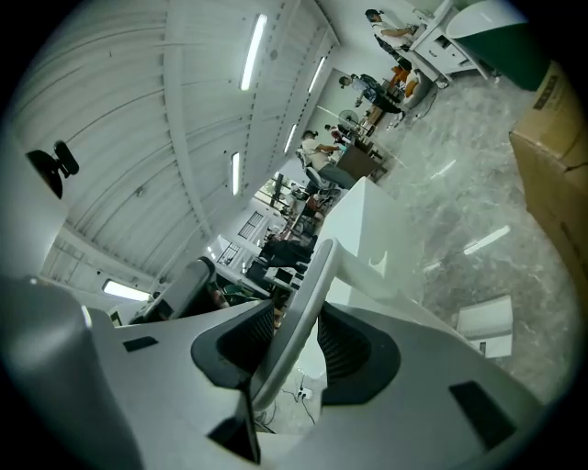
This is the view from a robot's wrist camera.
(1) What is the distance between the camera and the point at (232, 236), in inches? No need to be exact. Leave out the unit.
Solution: 152
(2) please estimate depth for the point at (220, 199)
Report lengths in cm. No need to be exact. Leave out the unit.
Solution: 346
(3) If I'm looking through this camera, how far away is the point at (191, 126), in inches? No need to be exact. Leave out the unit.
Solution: 57
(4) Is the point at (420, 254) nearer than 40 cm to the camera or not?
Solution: No.
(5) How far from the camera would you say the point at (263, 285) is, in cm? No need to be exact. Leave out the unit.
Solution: 390
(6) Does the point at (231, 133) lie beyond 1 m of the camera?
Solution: Yes.
